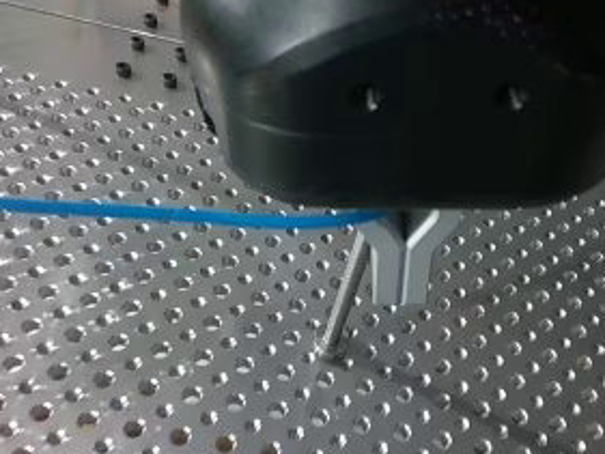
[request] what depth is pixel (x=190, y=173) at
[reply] Close to 399 mm.
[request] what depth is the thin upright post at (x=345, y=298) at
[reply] Close to 297 mm.
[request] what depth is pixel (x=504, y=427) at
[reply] Close to 315 mm.
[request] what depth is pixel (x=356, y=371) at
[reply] Close to 324 mm.
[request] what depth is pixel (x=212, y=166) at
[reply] Close to 403 mm.
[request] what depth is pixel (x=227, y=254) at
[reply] Close to 361 mm.
